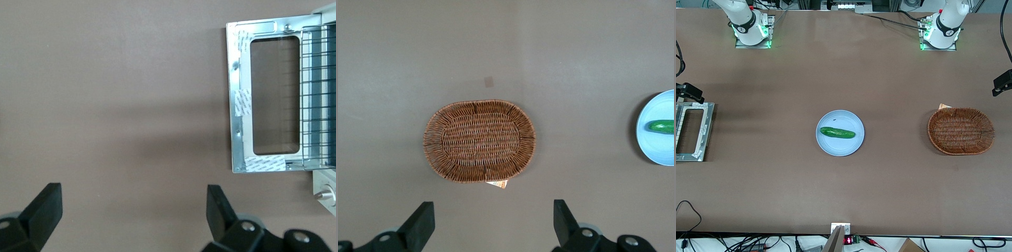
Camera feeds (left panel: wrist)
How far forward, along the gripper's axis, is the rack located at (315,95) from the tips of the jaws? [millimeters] 307 mm
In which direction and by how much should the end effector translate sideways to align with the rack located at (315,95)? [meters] right by 0.308 m
